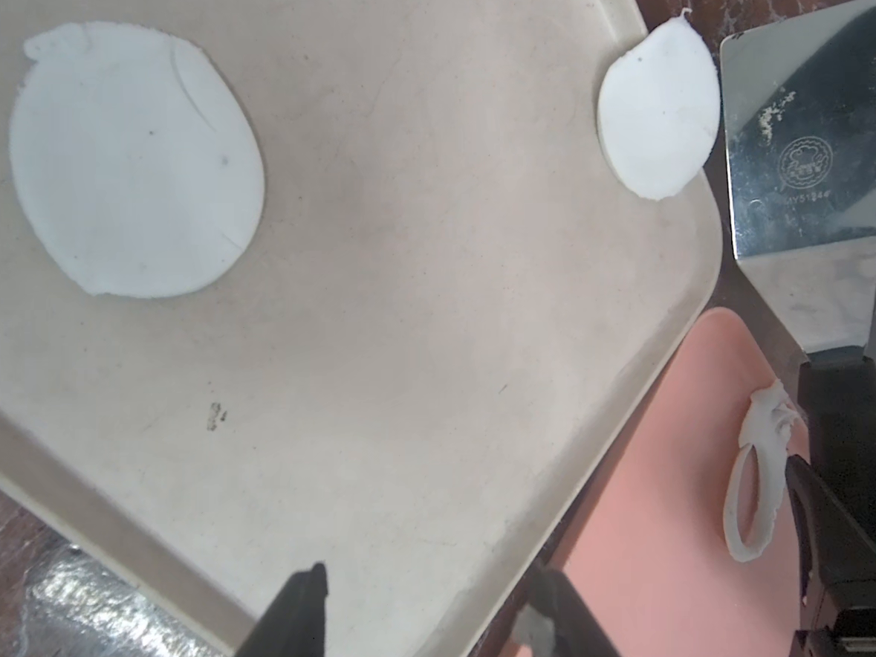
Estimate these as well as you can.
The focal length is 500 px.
Please tell me if, in the camera image, the end effector must shift up or down to be aimed at the round white dumpling wrapper at (x=134, y=153). Format: JSON
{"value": "up"}
With respect to the gripper, is the round white dumpling wrapper at (x=134, y=153) located on the left or on the right? Format: JSON
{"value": "left"}
What's the spacing between the jaw tips and the beige tray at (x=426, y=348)? (in millimeters) Format: JSON
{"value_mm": 99}
How far in front of the end effector tip, along its axis, is the round white dumpling wrapper at (x=134, y=153)? (in millimeters) Format: JSON
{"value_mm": 77}
